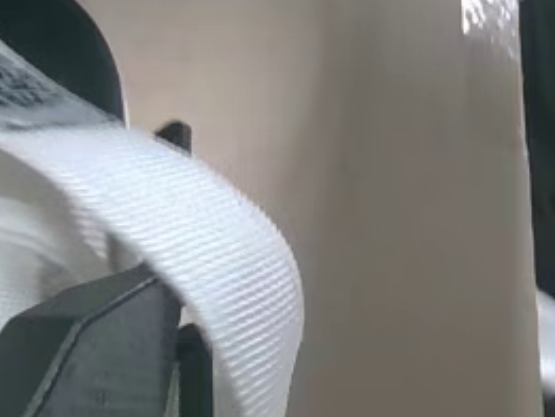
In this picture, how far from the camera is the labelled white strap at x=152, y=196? 10.7 centimetres
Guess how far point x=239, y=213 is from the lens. 11.5 centimetres
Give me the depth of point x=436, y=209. 24.3 centimetres
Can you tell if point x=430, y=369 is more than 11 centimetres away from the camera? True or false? True
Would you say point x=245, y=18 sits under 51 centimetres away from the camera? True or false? True
